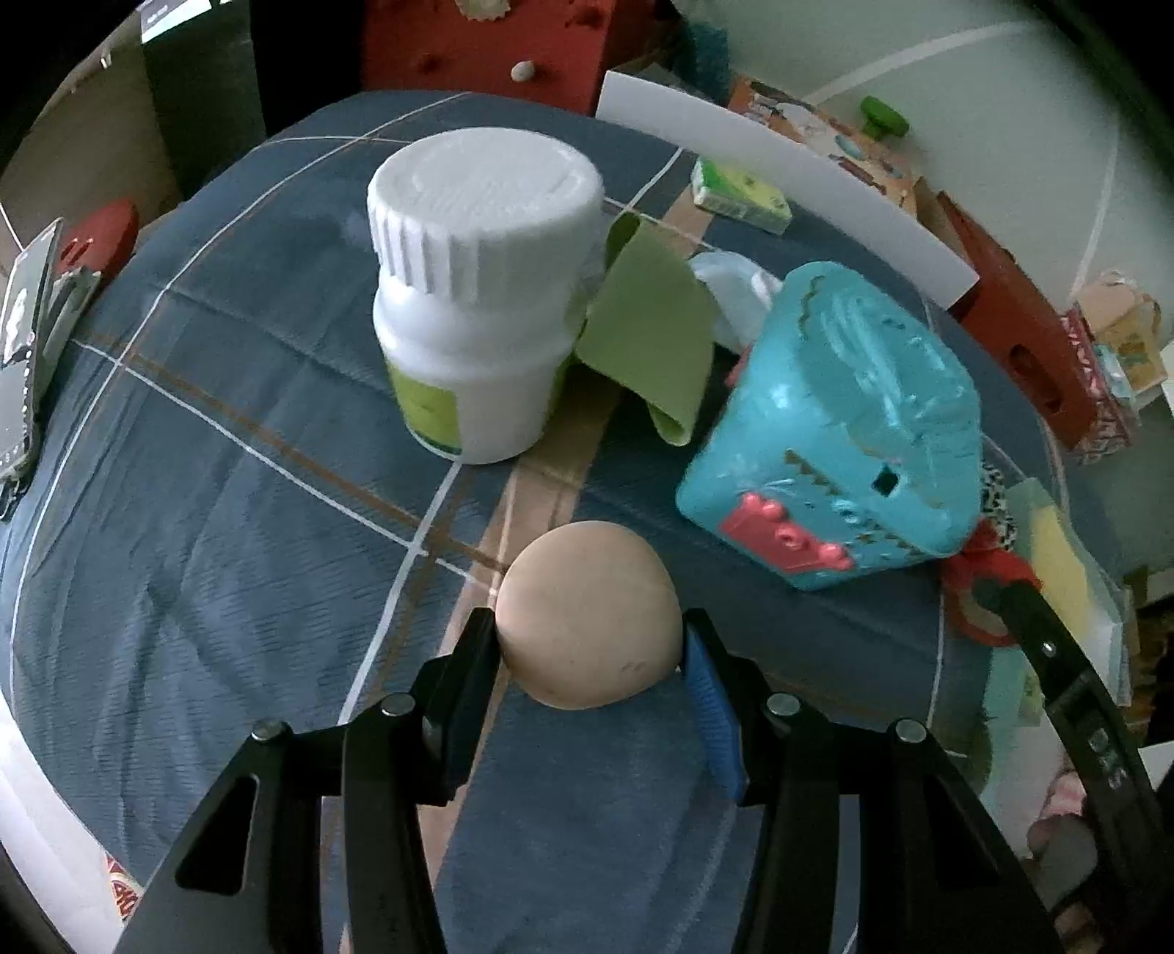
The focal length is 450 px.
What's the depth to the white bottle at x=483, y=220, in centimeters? About 6.9 cm
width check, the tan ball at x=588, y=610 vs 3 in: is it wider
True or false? False
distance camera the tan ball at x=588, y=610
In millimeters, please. About 108 mm
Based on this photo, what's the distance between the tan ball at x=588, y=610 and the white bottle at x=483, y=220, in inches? About 3.5 in
